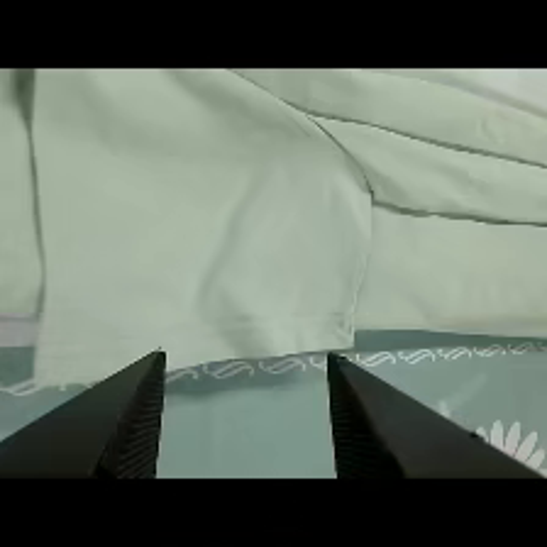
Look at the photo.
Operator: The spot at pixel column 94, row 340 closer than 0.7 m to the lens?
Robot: yes
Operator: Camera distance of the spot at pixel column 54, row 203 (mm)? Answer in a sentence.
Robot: The estimated depth of the spot at pixel column 54, row 203 from the camera is 277 mm.
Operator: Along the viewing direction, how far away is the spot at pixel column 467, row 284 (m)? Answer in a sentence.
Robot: Relative to the camera, the spot at pixel column 467, row 284 sits at a depth of 0.409 m.
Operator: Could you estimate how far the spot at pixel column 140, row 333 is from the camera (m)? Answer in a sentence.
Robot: The distance from the camera to the spot at pixel column 140, row 333 is 0.301 m.
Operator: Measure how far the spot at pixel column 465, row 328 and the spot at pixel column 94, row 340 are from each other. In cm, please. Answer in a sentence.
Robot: The estimated distance from the spot at pixel column 94, row 340 to the spot at pixel column 465, row 328 is 25.7 cm.
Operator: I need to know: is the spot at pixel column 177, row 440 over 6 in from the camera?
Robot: yes
